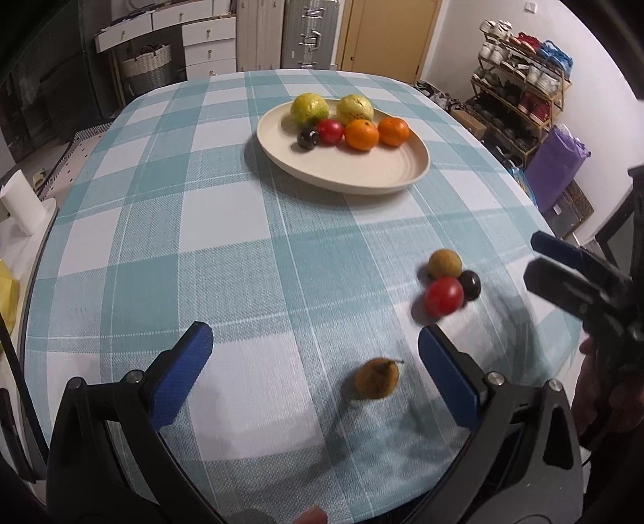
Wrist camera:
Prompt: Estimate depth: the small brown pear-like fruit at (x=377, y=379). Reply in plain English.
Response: The small brown pear-like fruit at (x=377, y=379) has a depth from the camera of 122 millimetres.

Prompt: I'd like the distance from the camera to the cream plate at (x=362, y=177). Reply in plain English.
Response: The depth of the cream plate at (x=362, y=177) is 245 millimetres.

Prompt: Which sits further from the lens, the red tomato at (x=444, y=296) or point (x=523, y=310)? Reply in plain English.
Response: Out of point (x=523, y=310) and the red tomato at (x=444, y=296), the one further from the camera is point (x=523, y=310).

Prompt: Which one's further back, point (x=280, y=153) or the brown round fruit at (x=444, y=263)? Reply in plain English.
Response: Of point (x=280, y=153) and the brown round fruit at (x=444, y=263), the more remote from the camera is point (x=280, y=153).

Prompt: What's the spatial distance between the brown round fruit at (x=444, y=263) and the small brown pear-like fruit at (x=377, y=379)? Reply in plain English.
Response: The vector from the brown round fruit at (x=444, y=263) to the small brown pear-like fruit at (x=377, y=379) has a length of 102 millimetres.

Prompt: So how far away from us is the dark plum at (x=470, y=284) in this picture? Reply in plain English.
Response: The z-distance from the camera to the dark plum at (x=470, y=284) is 165 millimetres.

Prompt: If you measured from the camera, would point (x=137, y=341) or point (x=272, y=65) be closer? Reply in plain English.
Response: Of point (x=137, y=341) and point (x=272, y=65), the shallower in depth is point (x=137, y=341).

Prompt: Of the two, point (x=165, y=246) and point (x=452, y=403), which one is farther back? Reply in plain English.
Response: Given point (x=165, y=246) and point (x=452, y=403), the farther one from the lens is point (x=165, y=246).

